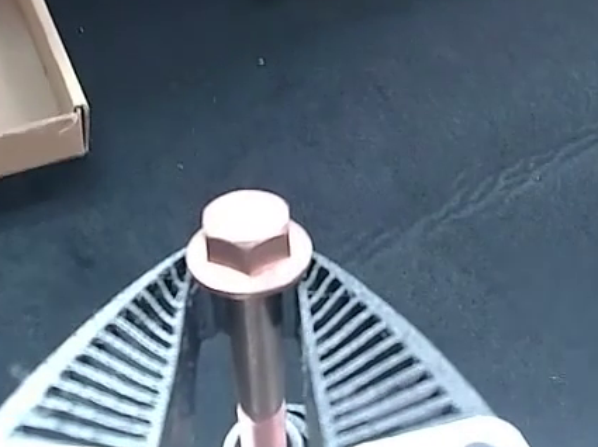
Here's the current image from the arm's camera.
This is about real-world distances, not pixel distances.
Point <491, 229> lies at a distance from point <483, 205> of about 17 mm.
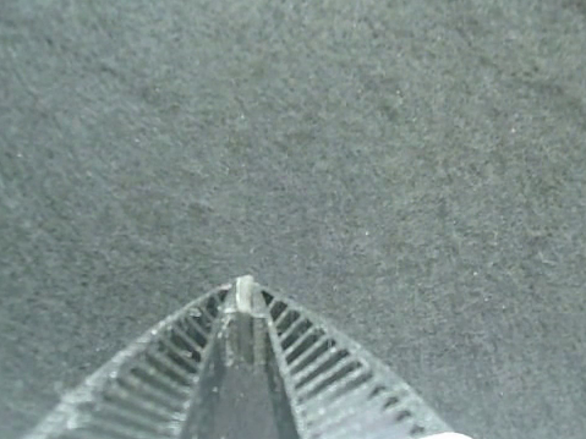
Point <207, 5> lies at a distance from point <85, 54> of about 46 mm.
